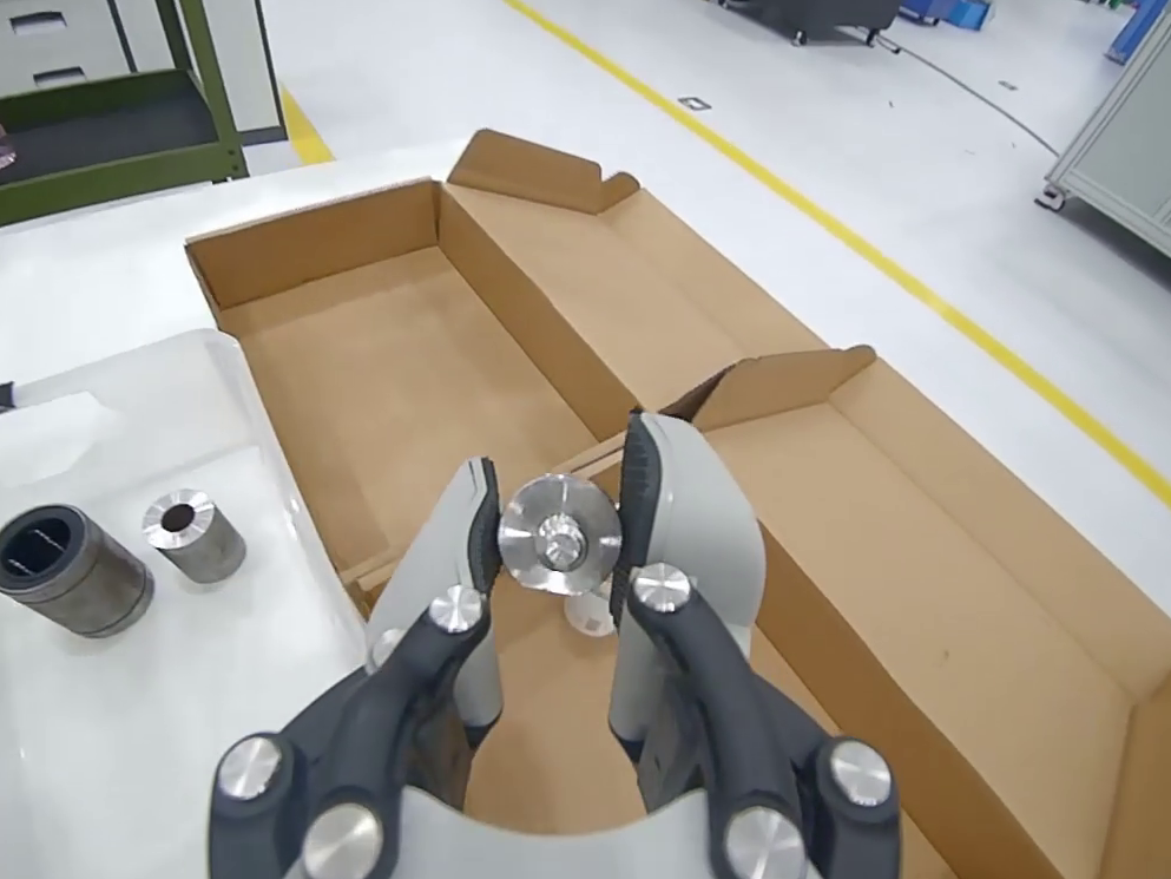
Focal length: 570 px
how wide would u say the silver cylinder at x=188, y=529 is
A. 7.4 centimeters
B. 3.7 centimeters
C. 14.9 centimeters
B
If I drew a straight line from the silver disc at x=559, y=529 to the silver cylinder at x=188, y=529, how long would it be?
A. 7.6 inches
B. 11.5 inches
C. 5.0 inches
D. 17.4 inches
B
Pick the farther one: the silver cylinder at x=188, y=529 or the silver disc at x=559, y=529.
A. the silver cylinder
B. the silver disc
A
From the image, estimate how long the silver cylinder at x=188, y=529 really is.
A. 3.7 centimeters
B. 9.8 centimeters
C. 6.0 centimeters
C
